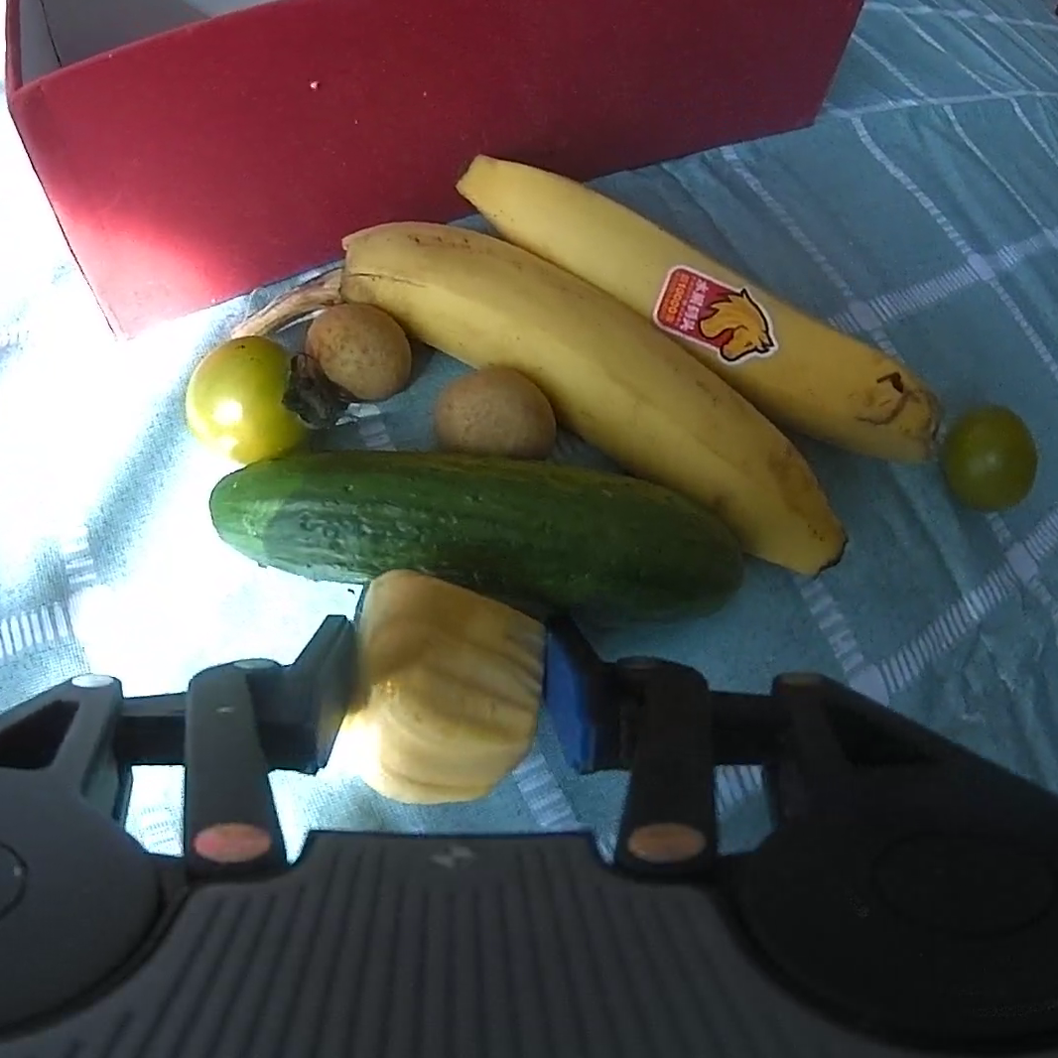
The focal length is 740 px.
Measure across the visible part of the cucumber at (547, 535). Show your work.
Physical span ≈ 13.0 cm
Endpoints: (213, 493), (741, 560)
Span in pixels = √((741 - 213)² + (560 - 493)²) = 532 px
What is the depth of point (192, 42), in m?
0.143
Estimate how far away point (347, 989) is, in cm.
4.2
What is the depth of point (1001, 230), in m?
0.273
